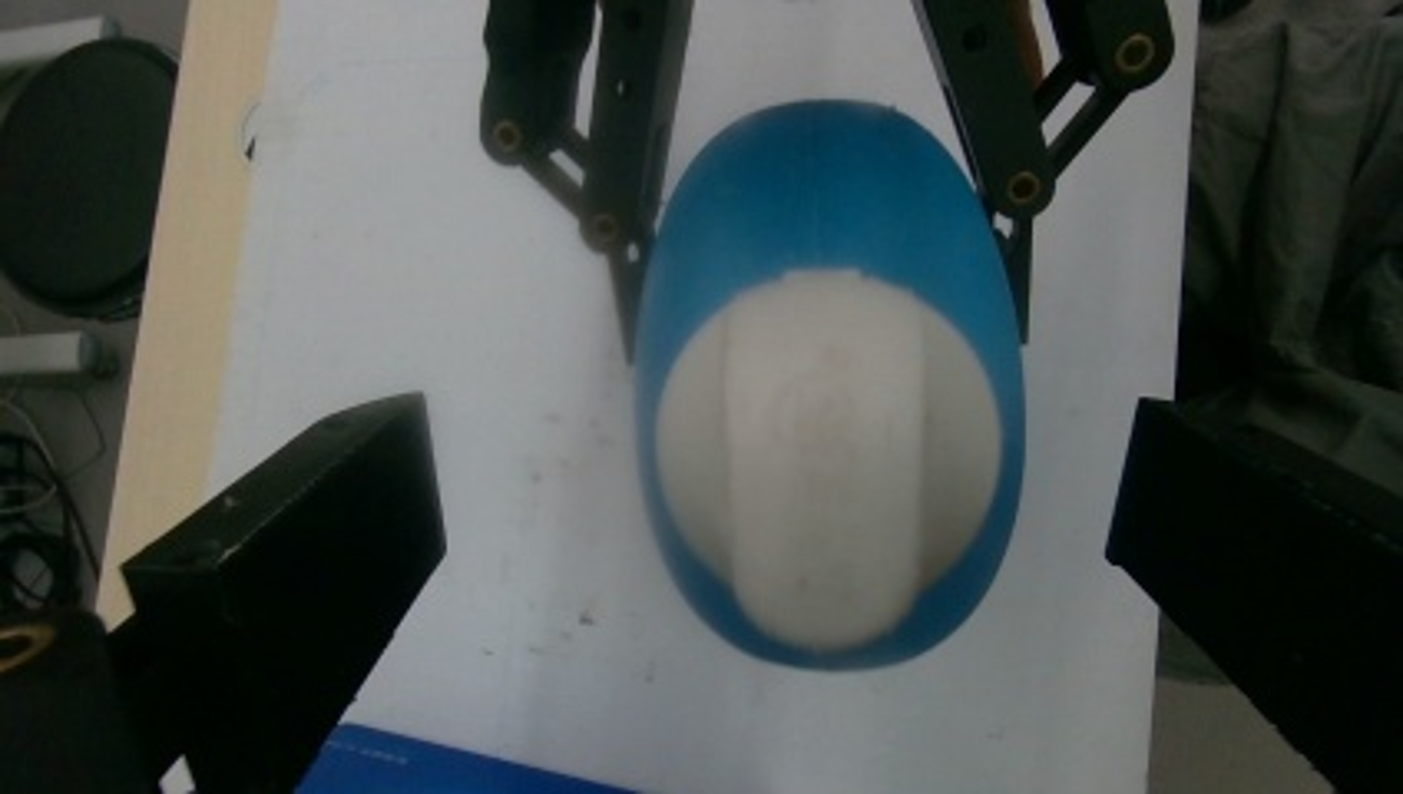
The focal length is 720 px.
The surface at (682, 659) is 0.0 centimetres above the work surface.
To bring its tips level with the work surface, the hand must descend 23.7 centimetres.
